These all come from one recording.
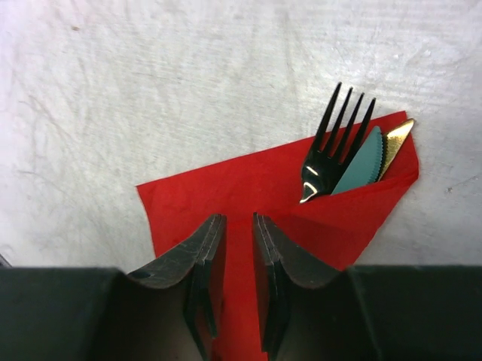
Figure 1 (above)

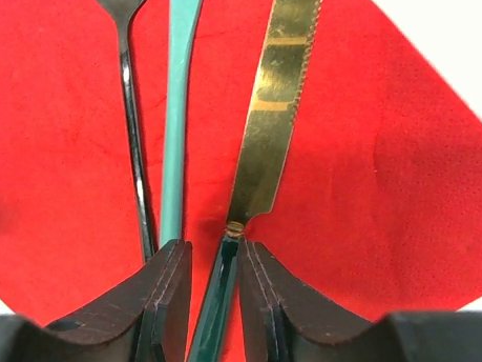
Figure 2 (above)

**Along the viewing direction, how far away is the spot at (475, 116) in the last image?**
13.6 centimeters

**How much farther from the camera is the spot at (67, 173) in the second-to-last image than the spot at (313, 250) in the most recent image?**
16.1 centimeters

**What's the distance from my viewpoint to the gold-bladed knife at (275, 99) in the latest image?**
14.4 centimeters

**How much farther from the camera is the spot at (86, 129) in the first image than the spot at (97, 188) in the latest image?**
12.2 centimeters

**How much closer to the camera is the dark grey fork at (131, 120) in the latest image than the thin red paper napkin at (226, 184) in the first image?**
4.3 centimeters

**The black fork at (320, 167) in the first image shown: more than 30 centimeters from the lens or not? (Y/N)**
N

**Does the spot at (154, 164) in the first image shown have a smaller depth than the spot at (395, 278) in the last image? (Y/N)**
N

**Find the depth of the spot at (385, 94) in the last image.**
13.9 centimeters

